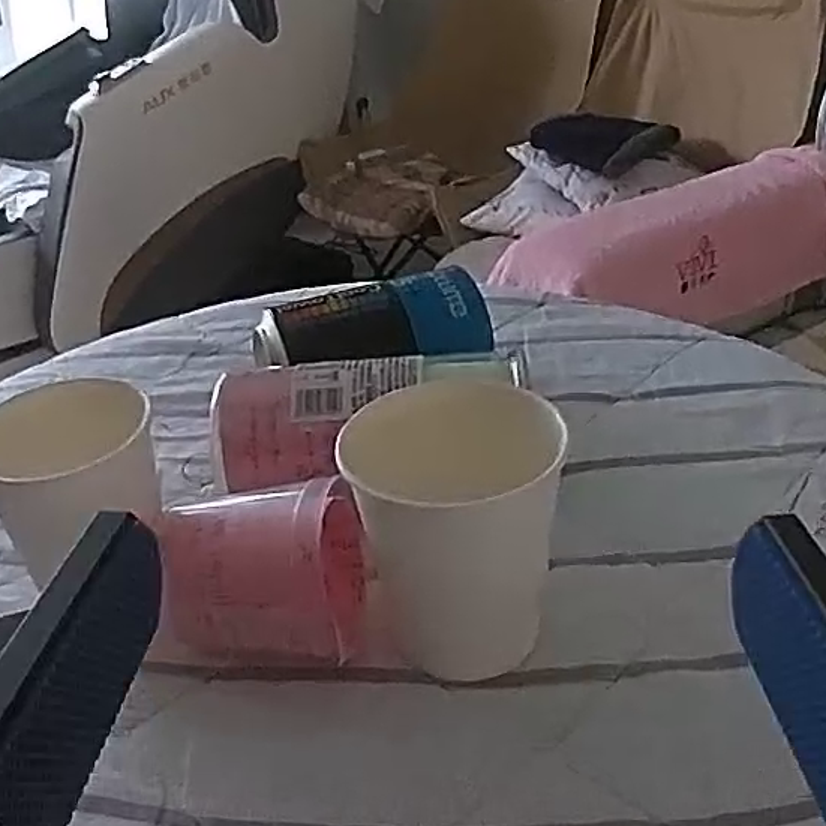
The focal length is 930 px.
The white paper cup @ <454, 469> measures 5.8 cm across.
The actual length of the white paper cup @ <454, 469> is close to 9.6 cm.
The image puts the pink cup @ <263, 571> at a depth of 28.1 cm.
